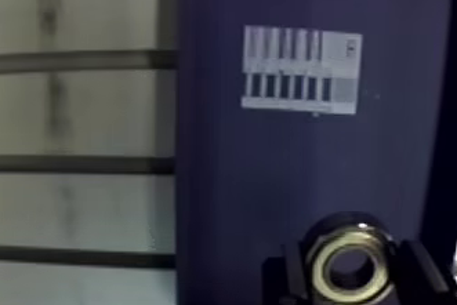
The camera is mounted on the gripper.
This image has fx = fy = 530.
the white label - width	1.4 inches
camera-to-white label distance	8.7 inches
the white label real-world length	2.0 inches
